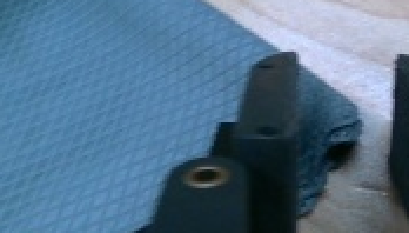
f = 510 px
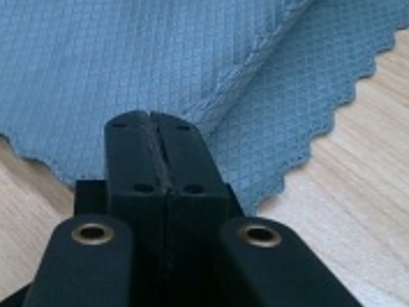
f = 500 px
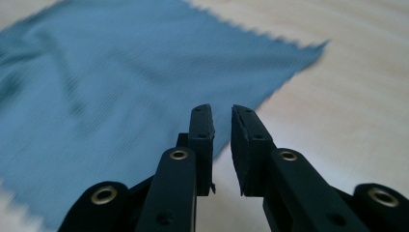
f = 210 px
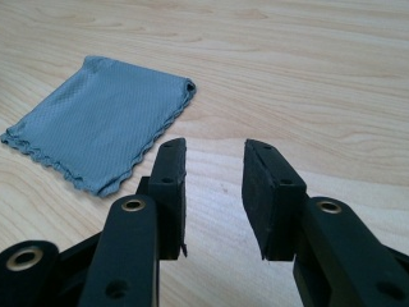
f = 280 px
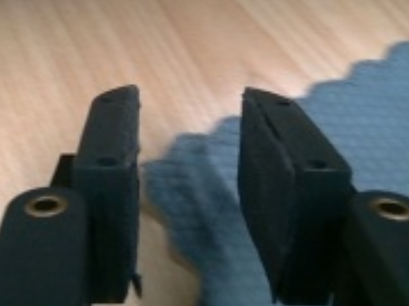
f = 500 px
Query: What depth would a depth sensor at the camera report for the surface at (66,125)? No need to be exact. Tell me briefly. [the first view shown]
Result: It's 112mm away.
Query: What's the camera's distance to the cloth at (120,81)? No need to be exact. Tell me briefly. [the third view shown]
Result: I'd say 174mm.
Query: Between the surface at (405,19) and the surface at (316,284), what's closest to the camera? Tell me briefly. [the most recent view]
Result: The surface at (316,284) is closer.
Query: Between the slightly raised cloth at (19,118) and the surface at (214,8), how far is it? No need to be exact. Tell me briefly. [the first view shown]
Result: Somewhere around 49mm.
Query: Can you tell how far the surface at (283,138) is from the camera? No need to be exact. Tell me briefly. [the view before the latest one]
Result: 192mm from the camera.
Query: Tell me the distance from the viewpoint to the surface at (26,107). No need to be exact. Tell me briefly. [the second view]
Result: About 112mm from the camera.
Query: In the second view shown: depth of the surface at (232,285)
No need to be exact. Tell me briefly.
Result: Roughly 70mm.
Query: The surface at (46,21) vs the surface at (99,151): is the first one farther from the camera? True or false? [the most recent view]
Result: true
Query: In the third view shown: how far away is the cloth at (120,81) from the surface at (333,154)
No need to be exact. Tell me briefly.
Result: Roughly 171mm.
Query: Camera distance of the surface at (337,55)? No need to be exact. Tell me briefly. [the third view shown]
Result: The depth is 190mm.
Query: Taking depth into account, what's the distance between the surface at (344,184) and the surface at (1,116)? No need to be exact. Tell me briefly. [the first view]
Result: The distance is about 73mm.
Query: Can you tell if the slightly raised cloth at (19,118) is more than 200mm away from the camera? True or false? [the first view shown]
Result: false
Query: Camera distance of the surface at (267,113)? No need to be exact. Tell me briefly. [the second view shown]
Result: Roughly 133mm from the viewpoint.
